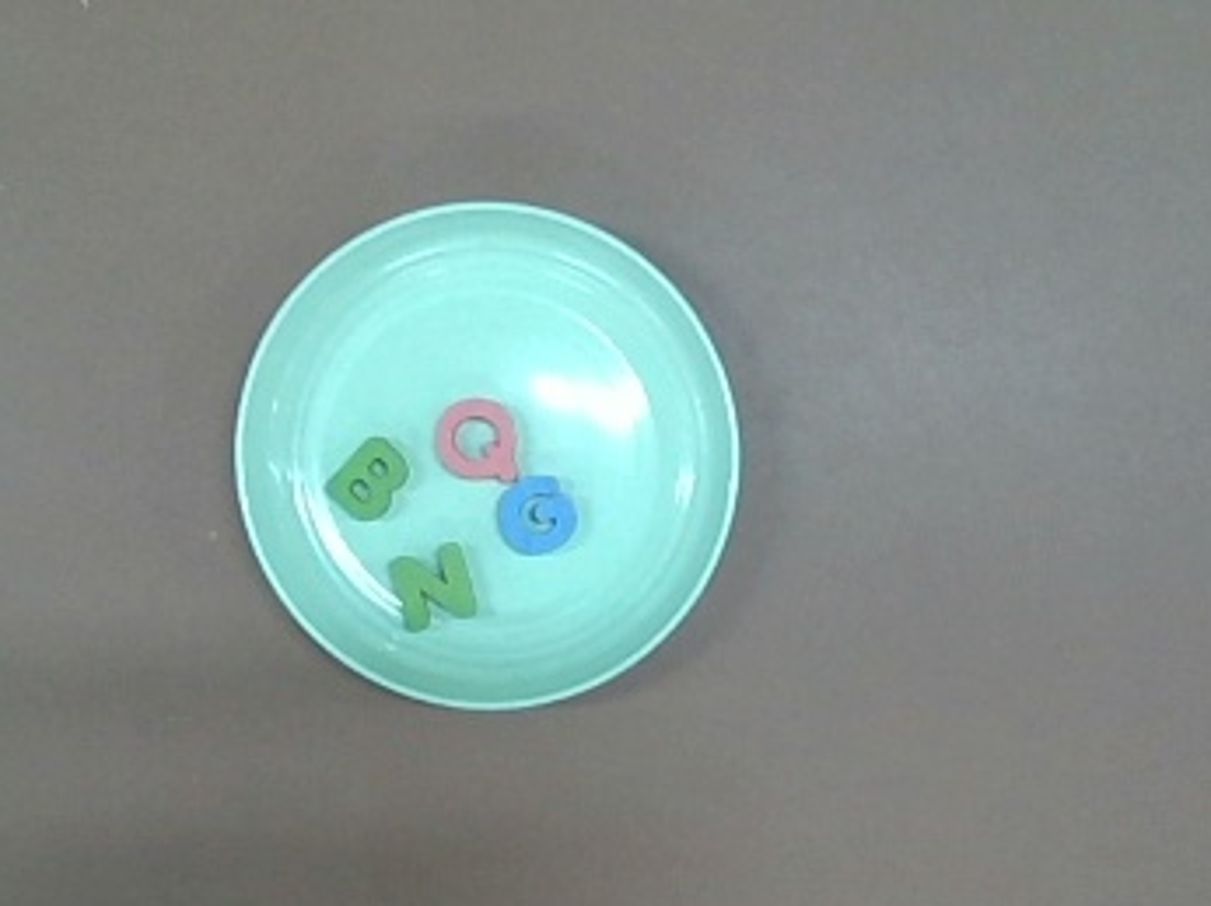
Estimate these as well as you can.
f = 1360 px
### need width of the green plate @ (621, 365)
0.200 m.

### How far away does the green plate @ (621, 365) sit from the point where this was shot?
0.548 m.

